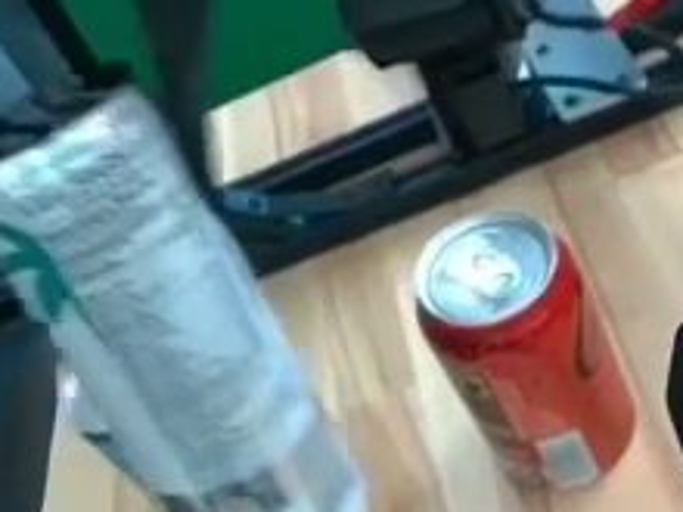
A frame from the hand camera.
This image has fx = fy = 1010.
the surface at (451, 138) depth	58.6 cm
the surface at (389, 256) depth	58.3 cm
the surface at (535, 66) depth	57.6 cm
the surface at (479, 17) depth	50.9 cm
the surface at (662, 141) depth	55.6 cm
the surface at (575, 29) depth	59.0 cm
